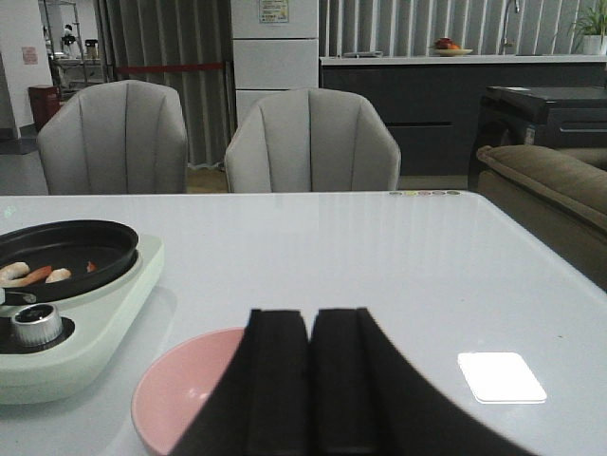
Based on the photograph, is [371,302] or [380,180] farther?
[380,180]

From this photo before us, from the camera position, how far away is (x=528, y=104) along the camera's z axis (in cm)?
177.7

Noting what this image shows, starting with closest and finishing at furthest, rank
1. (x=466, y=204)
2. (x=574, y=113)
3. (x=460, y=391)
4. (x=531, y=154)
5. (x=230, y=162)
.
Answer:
(x=460, y=391)
(x=466, y=204)
(x=230, y=162)
(x=531, y=154)
(x=574, y=113)

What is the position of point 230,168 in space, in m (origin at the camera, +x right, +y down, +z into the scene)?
(-0.188, -0.130, 1.253)

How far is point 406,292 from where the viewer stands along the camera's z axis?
1.814 feet

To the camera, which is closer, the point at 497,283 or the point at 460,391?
the point at 460,391

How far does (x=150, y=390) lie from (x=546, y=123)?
174.9cm

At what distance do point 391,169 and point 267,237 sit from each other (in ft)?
2.05

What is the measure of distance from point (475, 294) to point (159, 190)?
124.0 cm

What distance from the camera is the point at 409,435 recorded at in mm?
66

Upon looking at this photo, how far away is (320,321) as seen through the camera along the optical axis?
0.10 metres

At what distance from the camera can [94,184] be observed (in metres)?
1.62

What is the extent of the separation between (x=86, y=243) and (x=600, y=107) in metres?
1.76

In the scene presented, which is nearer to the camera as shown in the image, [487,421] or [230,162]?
[487,421]

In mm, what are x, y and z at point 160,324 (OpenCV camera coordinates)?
(-148, 113, 495)

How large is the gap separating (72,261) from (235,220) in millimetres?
312

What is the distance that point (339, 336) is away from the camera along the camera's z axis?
0.320ft

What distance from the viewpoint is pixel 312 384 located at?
0.09 meters

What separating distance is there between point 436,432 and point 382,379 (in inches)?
0.56

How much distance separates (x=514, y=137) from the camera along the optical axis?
6.084 ft

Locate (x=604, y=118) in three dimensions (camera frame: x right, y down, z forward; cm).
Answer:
(107.4, -34.8, 166.5)

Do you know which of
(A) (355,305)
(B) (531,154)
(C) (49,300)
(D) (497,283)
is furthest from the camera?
(B) (531,154)

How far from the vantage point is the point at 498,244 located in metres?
0.68
